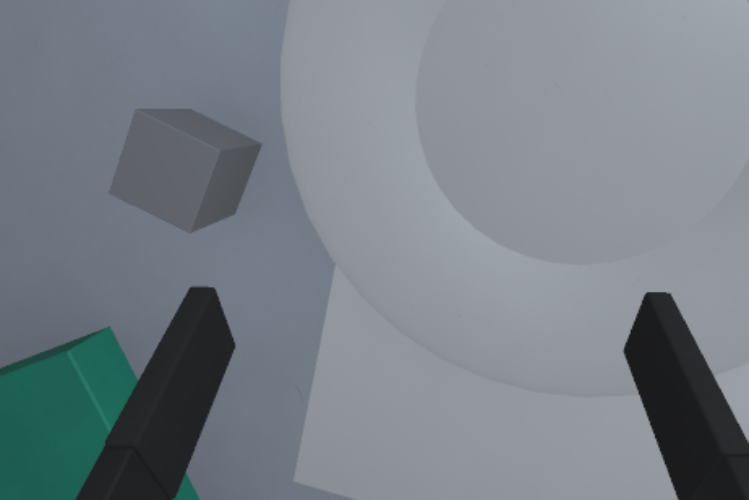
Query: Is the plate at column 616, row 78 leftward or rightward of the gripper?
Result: Right!
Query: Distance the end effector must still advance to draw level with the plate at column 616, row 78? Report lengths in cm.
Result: That'd be 8.0 centimeters.
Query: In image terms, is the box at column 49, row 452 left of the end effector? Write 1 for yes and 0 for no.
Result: 1
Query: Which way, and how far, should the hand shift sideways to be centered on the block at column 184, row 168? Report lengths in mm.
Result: Approximately 79 millimeters to the left.
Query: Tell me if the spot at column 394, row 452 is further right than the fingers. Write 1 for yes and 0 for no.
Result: 0
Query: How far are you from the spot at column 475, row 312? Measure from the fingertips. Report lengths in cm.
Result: 6.3 centimeters, roughly.
